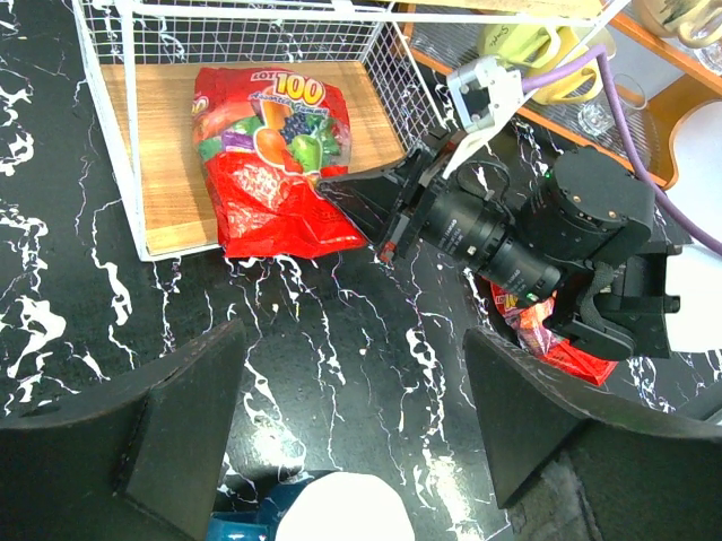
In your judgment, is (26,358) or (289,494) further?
(26,358)

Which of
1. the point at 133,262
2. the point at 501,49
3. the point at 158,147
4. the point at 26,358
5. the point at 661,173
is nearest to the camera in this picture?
the point at 26,358

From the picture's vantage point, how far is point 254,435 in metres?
0.348

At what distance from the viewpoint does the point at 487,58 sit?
0.274 meters

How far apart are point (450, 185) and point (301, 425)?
8.93 inches

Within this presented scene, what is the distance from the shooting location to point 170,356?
10.6cm

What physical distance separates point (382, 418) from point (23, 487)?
36.3 centimetres

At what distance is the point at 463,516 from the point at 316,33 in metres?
0.539

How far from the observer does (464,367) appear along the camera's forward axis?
0.448 meters

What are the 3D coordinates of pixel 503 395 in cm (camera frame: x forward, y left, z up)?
(11.3, -3.7, -3.2)

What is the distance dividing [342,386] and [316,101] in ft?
0.847

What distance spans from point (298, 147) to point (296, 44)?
0.694 feet

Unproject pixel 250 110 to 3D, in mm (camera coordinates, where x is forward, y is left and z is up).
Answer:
(371, 93, 135)

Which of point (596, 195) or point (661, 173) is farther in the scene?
point (661, 173)

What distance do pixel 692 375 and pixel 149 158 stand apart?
703 millimetres

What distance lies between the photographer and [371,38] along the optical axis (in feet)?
1.675

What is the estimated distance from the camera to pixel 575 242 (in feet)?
0.891

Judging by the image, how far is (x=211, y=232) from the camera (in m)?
0.383

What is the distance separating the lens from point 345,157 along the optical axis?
40.3cm

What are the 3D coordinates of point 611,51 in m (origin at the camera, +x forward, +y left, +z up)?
(0.571, -0.328, 0.287)

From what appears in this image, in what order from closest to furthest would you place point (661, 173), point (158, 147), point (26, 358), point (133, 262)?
1. point (26, 358)
2. point (133, 262)
3. point (158, 147)
4. point (661, 173)

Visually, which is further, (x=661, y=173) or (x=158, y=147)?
(x=661, y=173)

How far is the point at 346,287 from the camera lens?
16.86 inches
